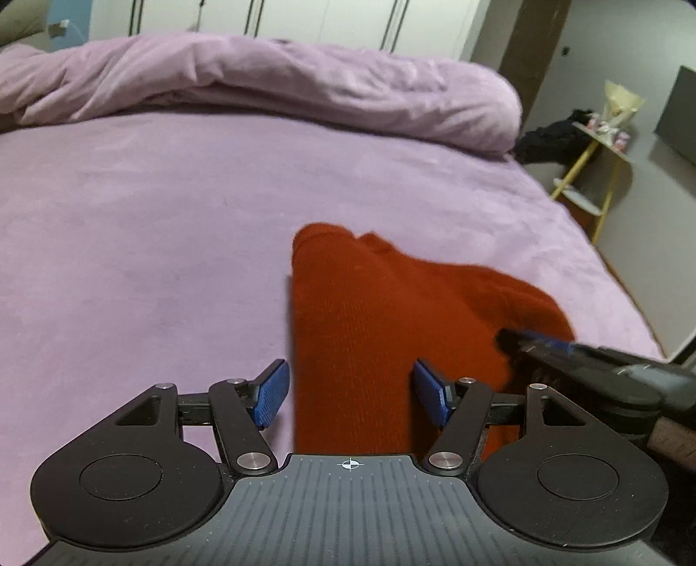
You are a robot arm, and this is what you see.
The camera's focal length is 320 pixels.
Looking at this photo, what's the depth of the lilac bedsheet at pixel (152, 227)?
(1) 17.0 cm
(2) 27.6 cm
2
Distance between the spot at (172, 43) and the lilac bedsheet at pixel (152, 227) please
(1) 115.7 cm
(2) 537.0 cm
(3) 53.7 cm
(4) 249.3 cm
3
What's the range from the camera to the spot at (425, 164)?
(1) 6.8 cm
(2) 52.5 cm
(3) 13.4 cm
(4) 26.5 cm
2
What depth does the camera see the spot at (517, 120) at?
(1) 63.1 cm
(2) 264.1 cm
(3) 129.1 cm
1
Could you figure out which of the spot at (172, 43) and the spot at (168, 308) is farther away?
(1) the spot at (168, 308)
(2) the spot at (172, 43)
2
Is the spot at (333, 267) at less than 8.1 cm from the camera?
(1) Yes
(2) No
2
Relative to the camera, is the spot at (326, 63) nearer than the spot at (470, 41)?
(1) No
(2) Yes
2
